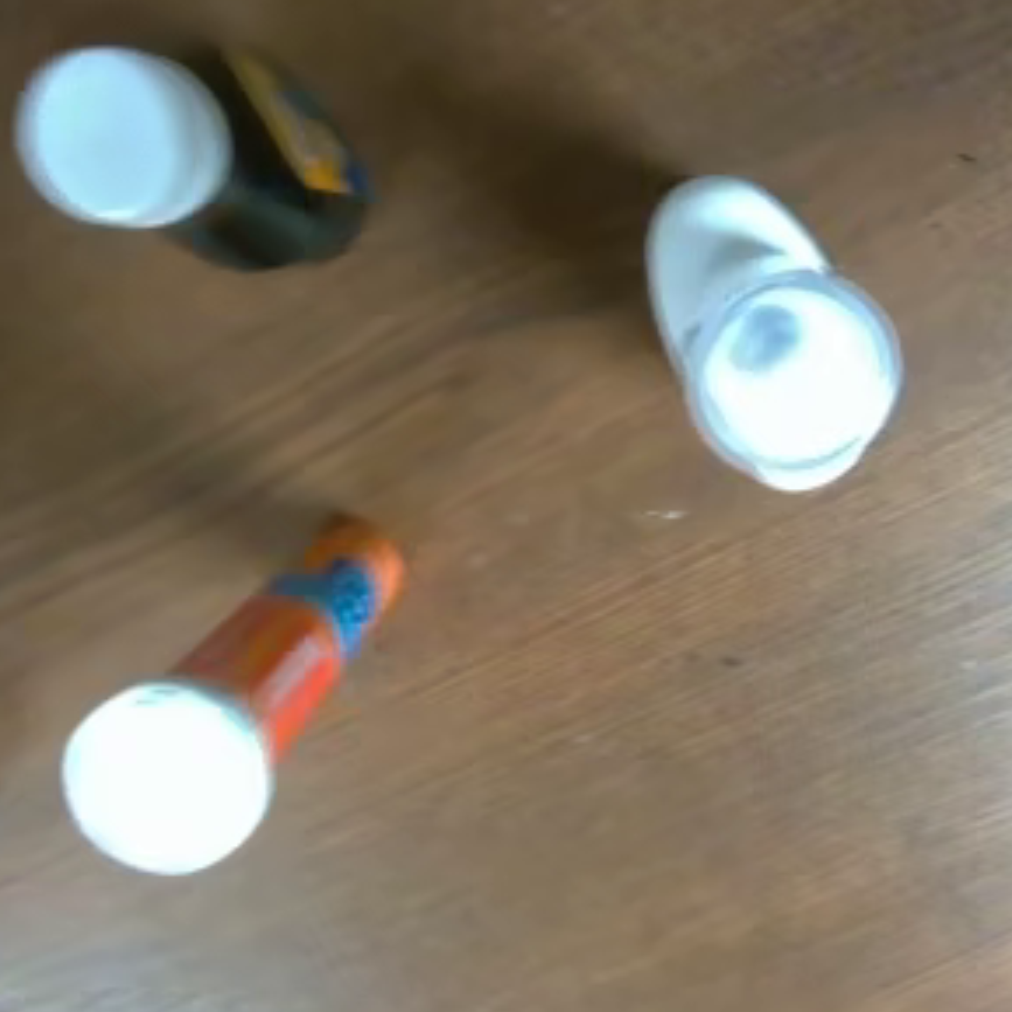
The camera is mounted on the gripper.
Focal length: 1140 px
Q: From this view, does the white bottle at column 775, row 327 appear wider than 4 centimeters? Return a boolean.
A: False
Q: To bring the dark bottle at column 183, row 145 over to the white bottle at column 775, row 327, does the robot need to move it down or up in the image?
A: Down.
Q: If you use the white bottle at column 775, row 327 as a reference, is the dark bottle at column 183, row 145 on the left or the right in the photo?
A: Left.
